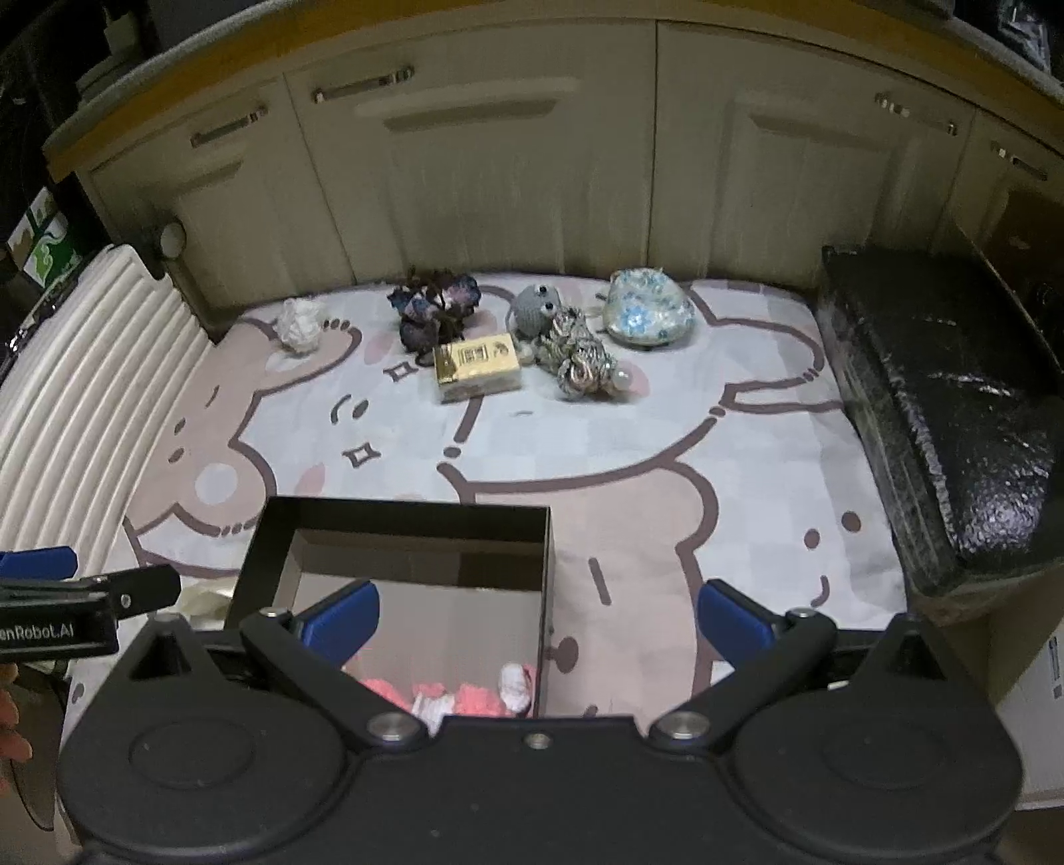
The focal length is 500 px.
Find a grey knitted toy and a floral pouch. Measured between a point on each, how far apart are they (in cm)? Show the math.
Grey knitted toy: pixel (535, 308), depth ~ 43.6 cm
Floral pouch: pixel (648, 317), depth ~ 43.8 cm
Difference across the image ~ 10.4 cm
Depth difference = 43.8 - 43.6 = 0.2 cm
Distance = sqrt(difference across the image**2 + depth difference**2) = sqrt(10.4**2 + 0.2**2) = 10.4 cm
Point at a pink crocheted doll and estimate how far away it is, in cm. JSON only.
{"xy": [459, 699], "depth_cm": 23.8}
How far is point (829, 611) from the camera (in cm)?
29.4
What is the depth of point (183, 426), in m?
0.454
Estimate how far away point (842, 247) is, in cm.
41.9
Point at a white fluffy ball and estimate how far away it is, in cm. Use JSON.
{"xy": [299, 323], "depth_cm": 46.3}
